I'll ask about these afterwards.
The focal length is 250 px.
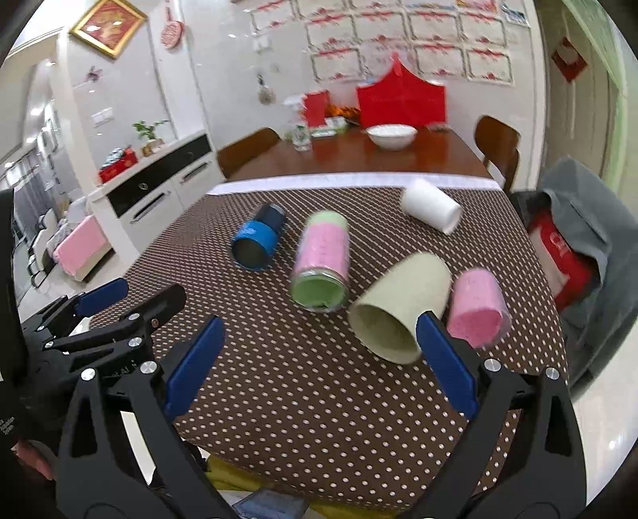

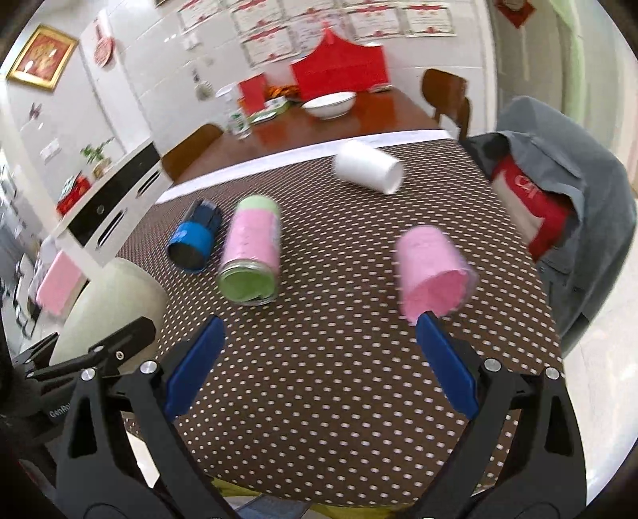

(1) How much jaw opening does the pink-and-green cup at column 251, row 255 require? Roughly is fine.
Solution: The pink-and-green cup at column 251, row 255: about 63 millimetres.
